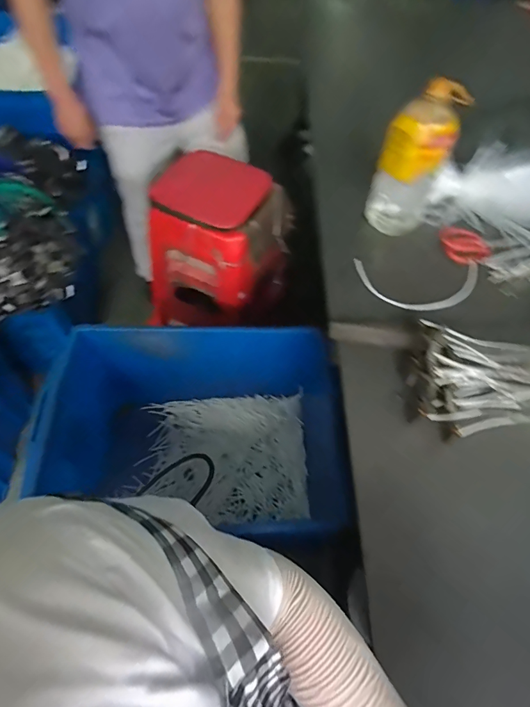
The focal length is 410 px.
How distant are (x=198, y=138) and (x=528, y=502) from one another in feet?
4.26

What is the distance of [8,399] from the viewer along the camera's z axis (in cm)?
137.1

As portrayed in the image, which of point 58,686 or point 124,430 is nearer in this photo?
point 58,686

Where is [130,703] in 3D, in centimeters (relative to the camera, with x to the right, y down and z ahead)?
(-5.5, 14.3, 16.9)

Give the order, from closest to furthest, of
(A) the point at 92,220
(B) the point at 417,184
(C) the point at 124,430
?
1. (B) the point at 417,184
2. (C) the point at 124,430
3. (A) the point at 92,220

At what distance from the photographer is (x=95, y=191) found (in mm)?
1777

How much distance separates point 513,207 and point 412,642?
890 millimetres

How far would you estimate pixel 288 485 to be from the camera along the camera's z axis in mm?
1004

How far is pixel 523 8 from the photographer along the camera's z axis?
1870 millimetres

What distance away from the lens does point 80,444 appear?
2.821 ft

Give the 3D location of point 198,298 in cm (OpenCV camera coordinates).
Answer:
(-21.5, -17.6, 132.6)

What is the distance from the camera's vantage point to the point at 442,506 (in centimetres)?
61.3

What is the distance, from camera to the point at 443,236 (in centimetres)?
91.4

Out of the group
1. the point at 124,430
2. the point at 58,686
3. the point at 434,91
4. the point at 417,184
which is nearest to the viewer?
the point at 58,686

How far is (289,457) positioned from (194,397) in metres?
0.31

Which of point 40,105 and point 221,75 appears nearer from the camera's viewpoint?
point 221,75

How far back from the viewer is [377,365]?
744 mm

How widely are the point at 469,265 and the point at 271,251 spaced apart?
21.52 inches

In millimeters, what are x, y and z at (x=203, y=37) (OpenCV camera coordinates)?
(-165, -854, 1115)

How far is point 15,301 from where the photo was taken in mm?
1247

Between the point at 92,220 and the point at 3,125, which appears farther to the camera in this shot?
the point at 92,220

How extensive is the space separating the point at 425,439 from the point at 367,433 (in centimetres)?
10.2

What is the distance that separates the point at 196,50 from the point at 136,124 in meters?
0.27
